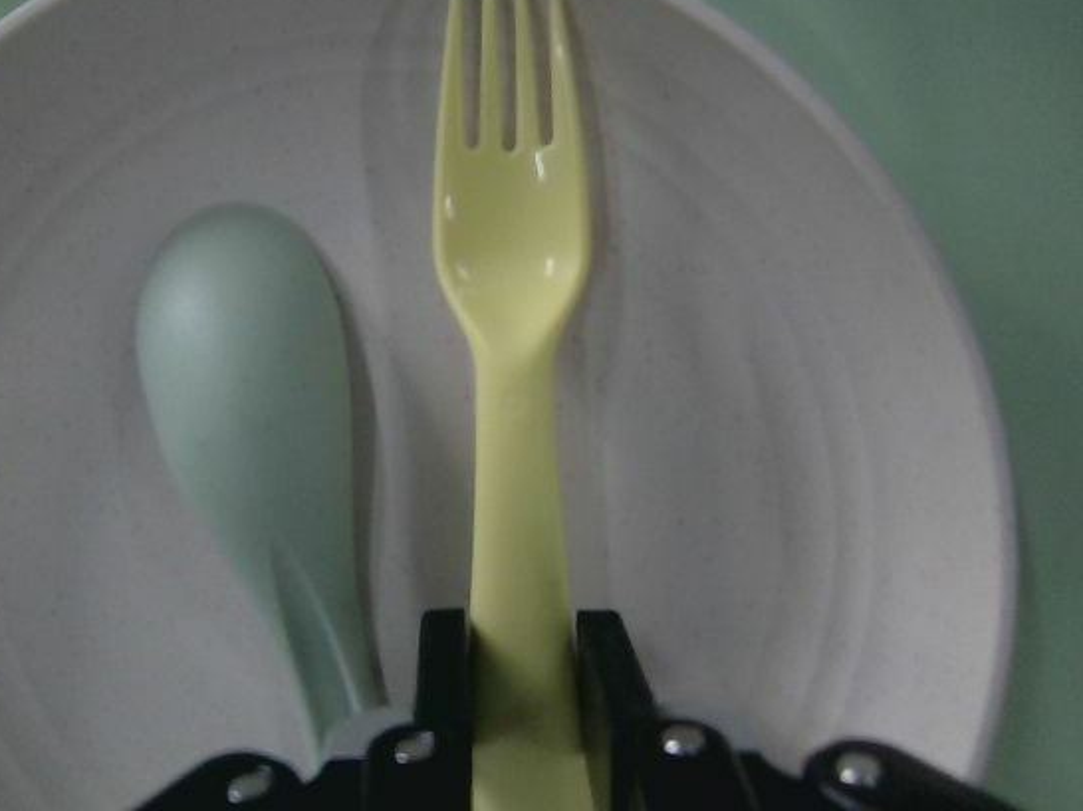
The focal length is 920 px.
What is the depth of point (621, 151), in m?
0.156
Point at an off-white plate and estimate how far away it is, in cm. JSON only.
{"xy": [790, 512], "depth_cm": 15.6}
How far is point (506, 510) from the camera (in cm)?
14.9
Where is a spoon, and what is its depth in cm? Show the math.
Location: (239, 326)
Edges: (220, 207), (285, 656)
Apparent size = sqrt((285 - 220)**2 + (656 - 207)**2) = 454 px
True size ~ 8.0 cm
Depth = focal length * true size / apparent size = 920 * 8.0 / 454 = 16.2 cm
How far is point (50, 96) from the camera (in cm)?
15.5
